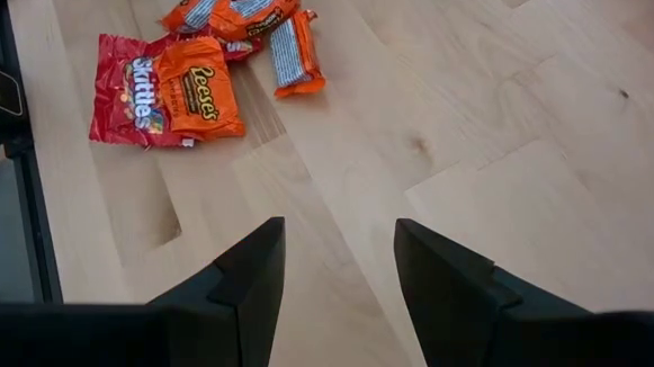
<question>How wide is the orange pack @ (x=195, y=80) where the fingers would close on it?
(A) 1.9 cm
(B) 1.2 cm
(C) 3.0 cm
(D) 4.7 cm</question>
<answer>D</answer>
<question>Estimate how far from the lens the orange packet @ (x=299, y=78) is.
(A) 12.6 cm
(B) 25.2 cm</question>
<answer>B</answer>
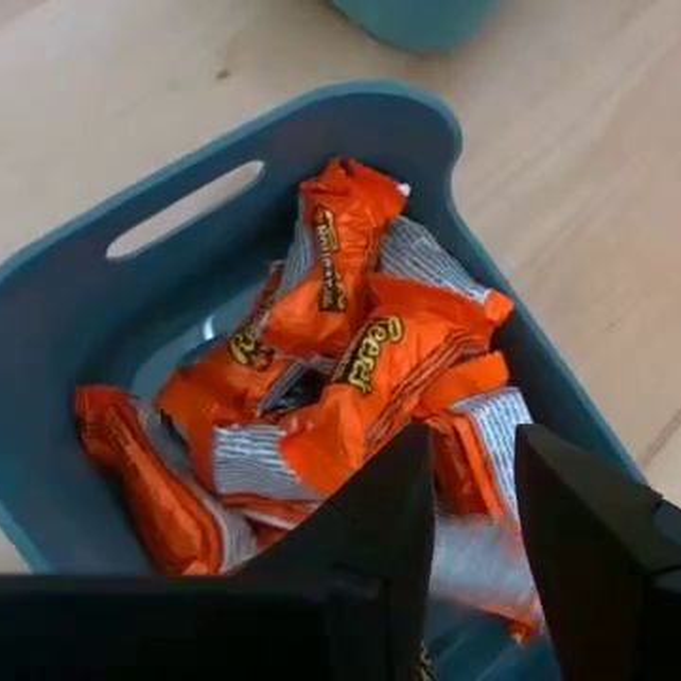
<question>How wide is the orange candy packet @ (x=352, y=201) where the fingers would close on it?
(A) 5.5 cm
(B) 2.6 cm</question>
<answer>B</answer>
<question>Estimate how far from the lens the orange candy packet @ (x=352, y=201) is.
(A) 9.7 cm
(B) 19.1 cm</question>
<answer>B</answer>
